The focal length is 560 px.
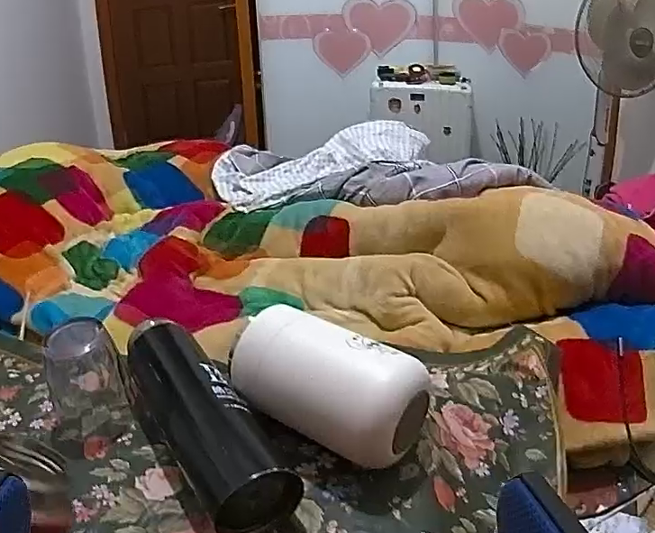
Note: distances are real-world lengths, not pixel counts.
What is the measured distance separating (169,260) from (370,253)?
0.309 m

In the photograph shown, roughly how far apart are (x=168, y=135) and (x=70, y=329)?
2.747 m

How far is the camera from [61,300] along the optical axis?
757mm

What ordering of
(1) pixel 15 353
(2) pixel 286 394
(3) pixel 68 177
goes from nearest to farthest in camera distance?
(2) pixel 286 394 < (1) pixel 15 353 < (3) pixel 68 177

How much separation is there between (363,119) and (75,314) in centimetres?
172.8

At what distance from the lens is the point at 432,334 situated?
67.9 cm

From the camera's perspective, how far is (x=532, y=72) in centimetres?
208.5

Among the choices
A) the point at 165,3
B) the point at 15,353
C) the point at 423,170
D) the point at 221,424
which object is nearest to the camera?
the point at 221,424

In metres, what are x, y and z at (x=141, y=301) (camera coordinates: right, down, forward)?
(-0.251, 0.045, 0.724)

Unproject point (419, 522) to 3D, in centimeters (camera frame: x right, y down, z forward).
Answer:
(6.6, 17.0, 34.5)

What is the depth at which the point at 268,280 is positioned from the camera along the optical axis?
0.817 metres

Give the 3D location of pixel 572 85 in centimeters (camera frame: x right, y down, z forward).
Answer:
(103.2, -76.5, 208.4)

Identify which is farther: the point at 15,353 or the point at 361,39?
the point at 361,39

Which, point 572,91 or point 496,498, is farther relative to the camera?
point 572,91

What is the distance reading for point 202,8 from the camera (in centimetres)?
264.0

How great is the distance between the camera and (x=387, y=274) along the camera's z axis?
75.0cm

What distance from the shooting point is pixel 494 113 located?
2.168 m

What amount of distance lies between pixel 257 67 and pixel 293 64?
0.480 feet

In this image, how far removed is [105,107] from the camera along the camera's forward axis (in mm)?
2903

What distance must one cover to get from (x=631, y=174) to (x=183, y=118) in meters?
2.245

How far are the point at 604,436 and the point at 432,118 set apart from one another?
4.916 ft

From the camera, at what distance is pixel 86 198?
1.000 m

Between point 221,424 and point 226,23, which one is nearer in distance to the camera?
point 221,424
